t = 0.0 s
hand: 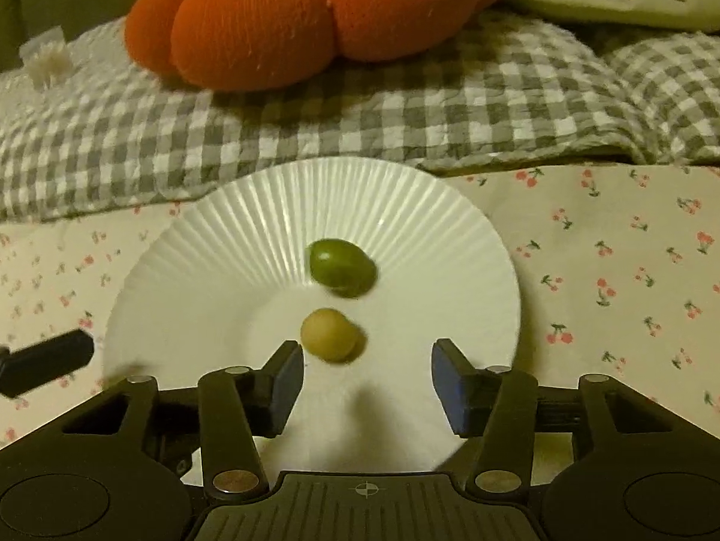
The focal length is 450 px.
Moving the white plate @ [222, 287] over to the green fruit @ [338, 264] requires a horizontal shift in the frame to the right.
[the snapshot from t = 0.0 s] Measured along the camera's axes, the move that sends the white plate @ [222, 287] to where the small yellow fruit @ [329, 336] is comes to 6.7 centimetres to the right, 1.9 centimetres down and 4.0 centimetres back.
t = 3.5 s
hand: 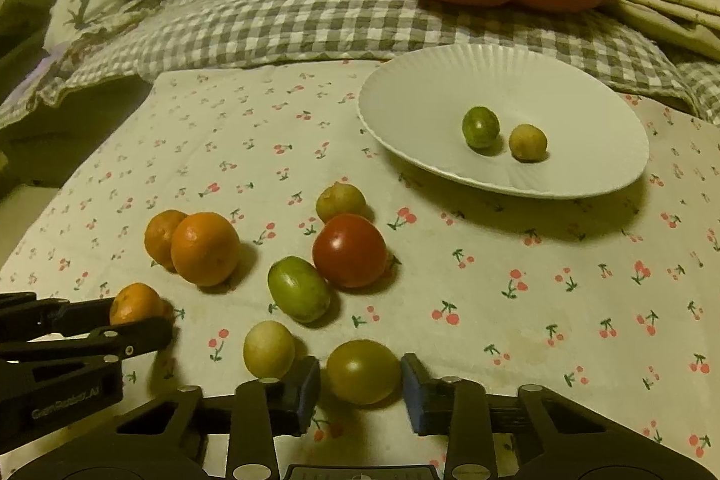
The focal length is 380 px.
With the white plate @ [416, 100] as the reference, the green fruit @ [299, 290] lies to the left in the picture.
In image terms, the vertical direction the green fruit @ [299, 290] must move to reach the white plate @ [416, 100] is up.
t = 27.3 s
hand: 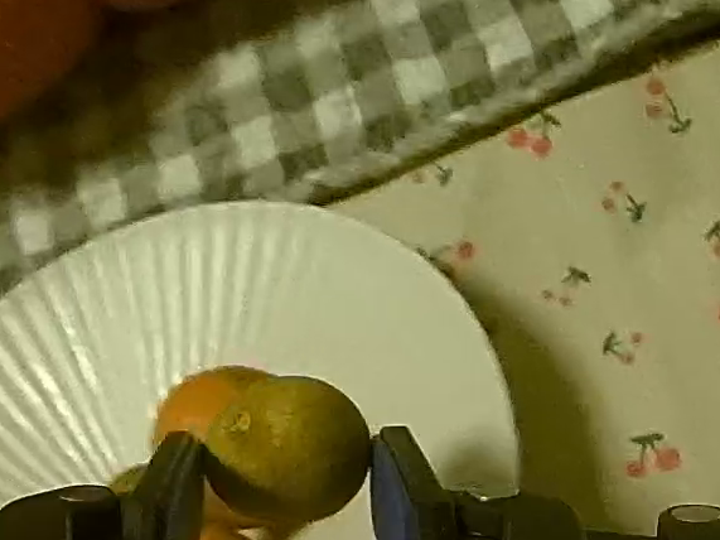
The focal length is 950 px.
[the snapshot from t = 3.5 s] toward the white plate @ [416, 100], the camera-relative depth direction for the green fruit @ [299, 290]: farther
